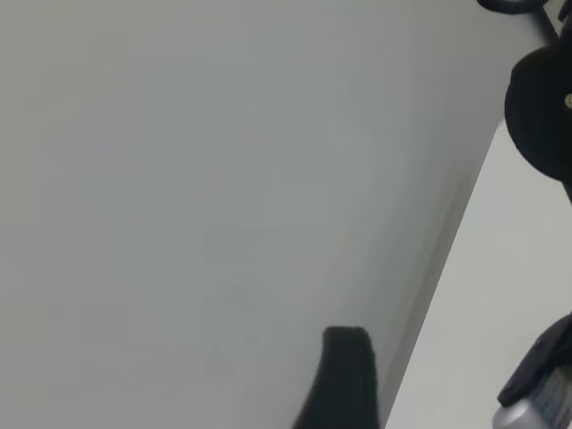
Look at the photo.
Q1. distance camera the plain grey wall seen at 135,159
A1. 0.682 m

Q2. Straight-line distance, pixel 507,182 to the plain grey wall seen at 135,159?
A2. 0.441 m

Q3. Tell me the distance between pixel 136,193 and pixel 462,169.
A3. 0.529 m

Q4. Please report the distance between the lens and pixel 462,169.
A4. 1.044 m

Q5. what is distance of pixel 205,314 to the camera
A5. 0.721 m

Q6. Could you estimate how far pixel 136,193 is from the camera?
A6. 0.681 m

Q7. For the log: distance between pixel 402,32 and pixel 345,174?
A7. 0.233 m

